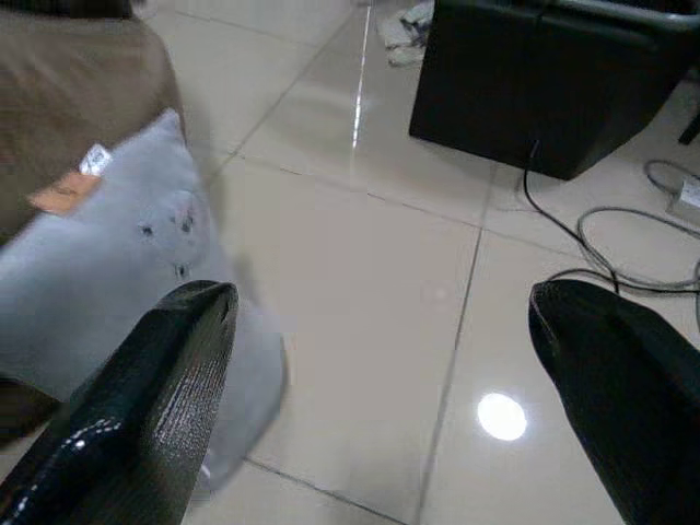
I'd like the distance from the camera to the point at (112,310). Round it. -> 0.36 meters
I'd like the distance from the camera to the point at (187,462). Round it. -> 0.07 meters
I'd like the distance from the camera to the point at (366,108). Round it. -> 1.09 meters
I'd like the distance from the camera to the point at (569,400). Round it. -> 0.09 meters
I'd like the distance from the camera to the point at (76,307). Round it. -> 0.34 meters
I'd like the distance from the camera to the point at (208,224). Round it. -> 0.47 meters
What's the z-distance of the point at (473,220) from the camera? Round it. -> 0.88 meters
